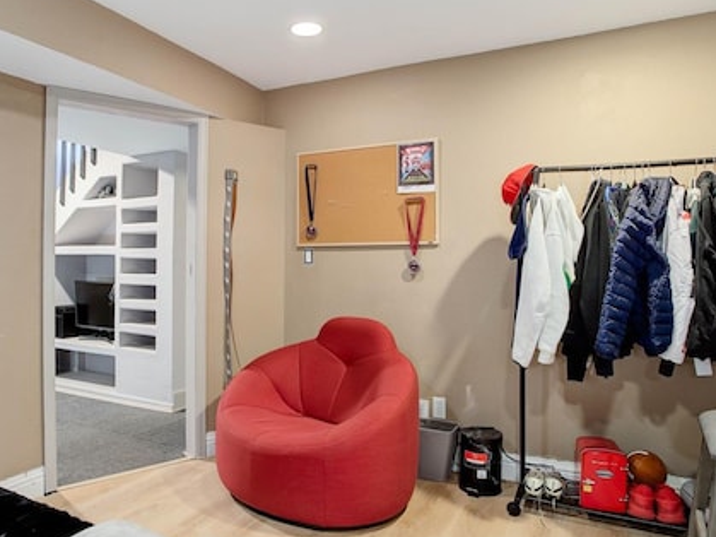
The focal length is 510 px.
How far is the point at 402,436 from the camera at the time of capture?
243 cm

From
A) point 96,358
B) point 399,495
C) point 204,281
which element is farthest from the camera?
point 96,358

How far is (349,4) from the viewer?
8.05 feet

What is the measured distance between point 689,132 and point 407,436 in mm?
2057

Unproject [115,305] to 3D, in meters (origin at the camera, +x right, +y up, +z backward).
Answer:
(-2.32, -0.35, -4.69)

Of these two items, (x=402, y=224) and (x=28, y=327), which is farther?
(x=402, y=224)

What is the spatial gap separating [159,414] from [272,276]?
1.67 m

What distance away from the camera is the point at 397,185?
3.29 meters

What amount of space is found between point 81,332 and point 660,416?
5.23m

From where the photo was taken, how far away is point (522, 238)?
2.57 meters

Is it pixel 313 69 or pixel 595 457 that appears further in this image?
pixel 313 69

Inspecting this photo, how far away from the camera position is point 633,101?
2.79 m

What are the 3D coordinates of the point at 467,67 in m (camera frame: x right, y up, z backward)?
(0.64, 1.21, -3.12)

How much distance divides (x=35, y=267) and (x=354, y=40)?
212 cm

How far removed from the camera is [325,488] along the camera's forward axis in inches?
89.1

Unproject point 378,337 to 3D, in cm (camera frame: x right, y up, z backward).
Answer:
(11, -40, -301)

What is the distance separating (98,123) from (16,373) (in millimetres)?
1778

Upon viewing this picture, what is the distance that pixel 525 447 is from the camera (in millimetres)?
2886

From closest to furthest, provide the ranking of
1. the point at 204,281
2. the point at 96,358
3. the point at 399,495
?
the point at 399,495, the point at 204,281, the point at 96,358

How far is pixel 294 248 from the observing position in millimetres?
3621

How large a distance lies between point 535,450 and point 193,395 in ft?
6.80

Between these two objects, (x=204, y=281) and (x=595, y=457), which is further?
(x=204, y=281)

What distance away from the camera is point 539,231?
252 centimetres
